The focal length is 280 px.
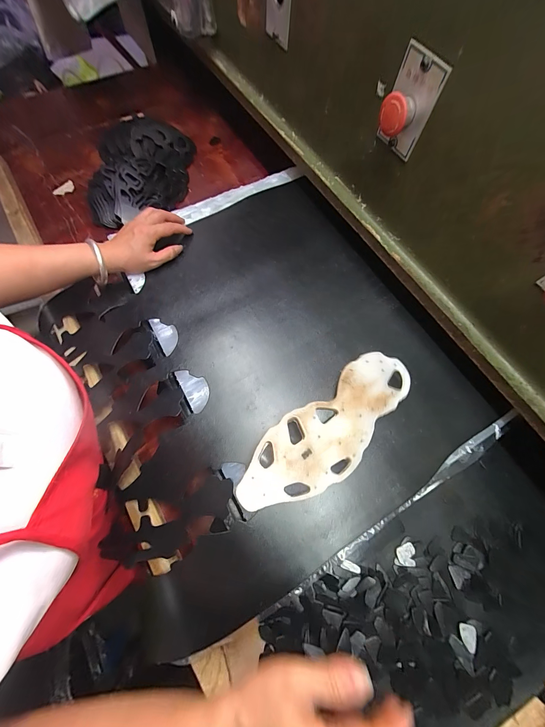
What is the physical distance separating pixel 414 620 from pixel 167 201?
76.7cm

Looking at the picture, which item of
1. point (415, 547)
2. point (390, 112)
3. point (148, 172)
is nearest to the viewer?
point (390, 112)

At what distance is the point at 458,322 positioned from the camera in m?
0.395

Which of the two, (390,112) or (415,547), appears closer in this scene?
(390,112)

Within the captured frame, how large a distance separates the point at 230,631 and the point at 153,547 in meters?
0.131

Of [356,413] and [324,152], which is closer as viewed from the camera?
[356,413]

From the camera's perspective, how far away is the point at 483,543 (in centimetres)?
38.9

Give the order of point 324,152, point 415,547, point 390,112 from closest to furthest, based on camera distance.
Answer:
1. point 390,112
2. point 415,547
3. point 324,152

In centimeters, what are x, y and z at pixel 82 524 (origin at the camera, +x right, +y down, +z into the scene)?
(-16.3, 13.8, 24.4)

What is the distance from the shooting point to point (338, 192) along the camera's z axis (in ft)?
1.564

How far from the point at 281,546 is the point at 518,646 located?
0.319 metres

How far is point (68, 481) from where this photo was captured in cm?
23.7

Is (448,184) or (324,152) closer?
(448,184)

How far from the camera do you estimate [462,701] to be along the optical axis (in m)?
0.334

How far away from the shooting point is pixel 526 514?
0.412 m

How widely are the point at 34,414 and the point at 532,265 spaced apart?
1.659 feet

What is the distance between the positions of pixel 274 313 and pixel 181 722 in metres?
0.435

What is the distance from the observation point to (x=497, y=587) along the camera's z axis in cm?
37.0

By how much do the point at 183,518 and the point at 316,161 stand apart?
59.3 centimetres

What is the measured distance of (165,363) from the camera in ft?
1.383

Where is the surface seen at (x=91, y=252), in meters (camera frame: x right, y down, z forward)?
(-0.266, -0.163, 0.418)

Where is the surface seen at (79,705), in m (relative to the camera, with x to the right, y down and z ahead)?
(-0.167, 0.296, 0.246)

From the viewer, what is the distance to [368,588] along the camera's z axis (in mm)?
361
